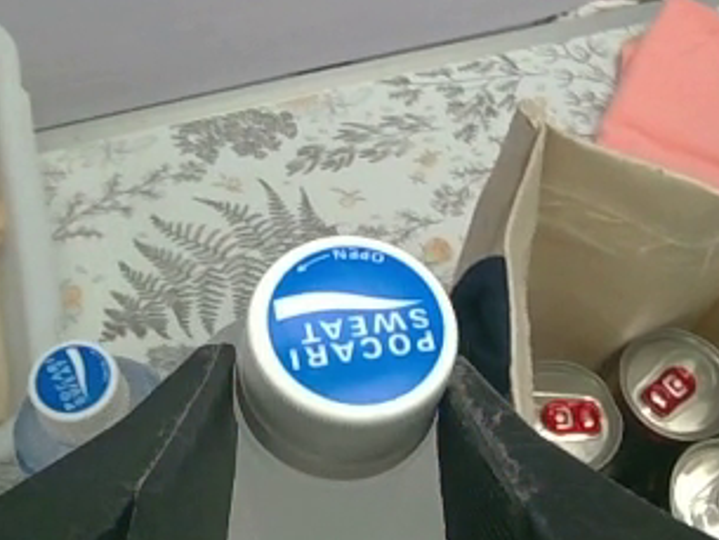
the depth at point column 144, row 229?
57 cm
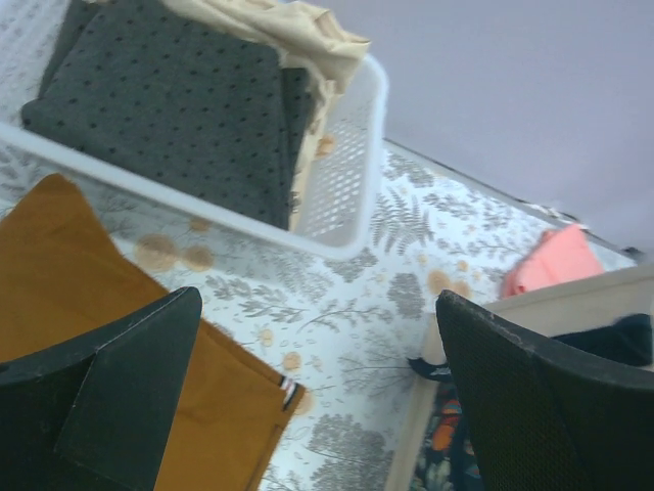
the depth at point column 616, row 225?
76 cm
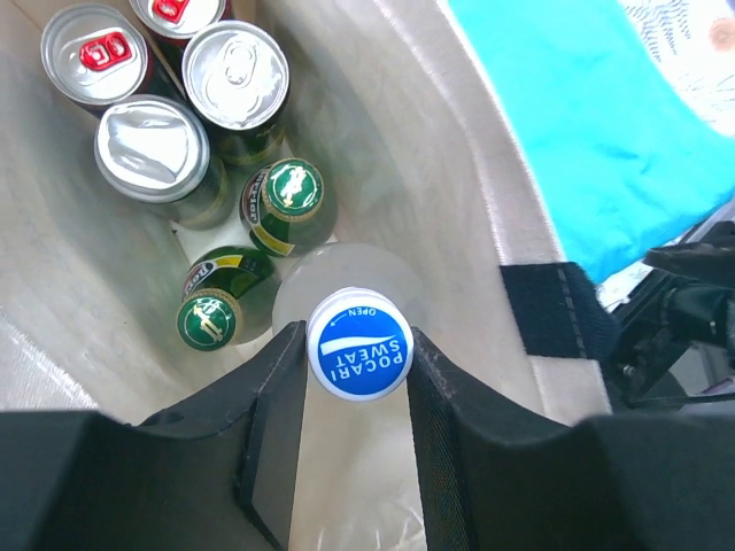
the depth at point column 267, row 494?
8 cm
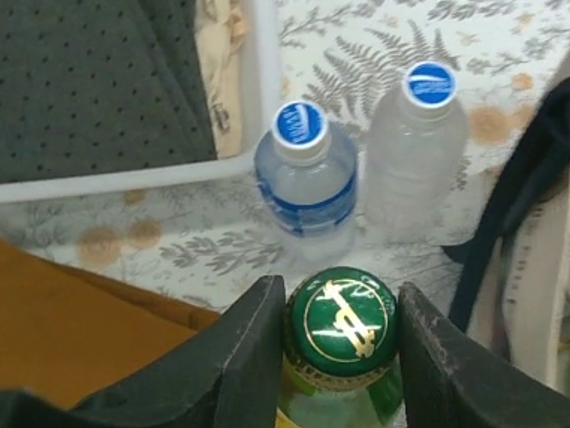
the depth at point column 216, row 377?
9 cm
